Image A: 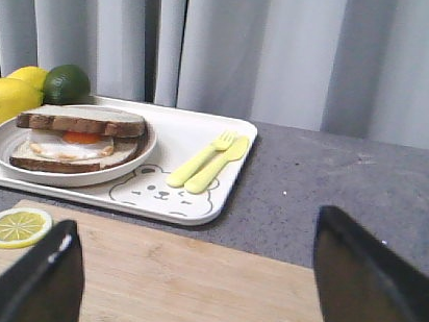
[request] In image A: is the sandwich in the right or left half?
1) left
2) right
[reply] 1
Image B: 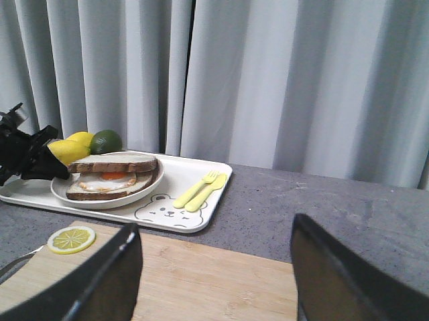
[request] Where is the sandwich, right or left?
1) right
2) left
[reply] 2
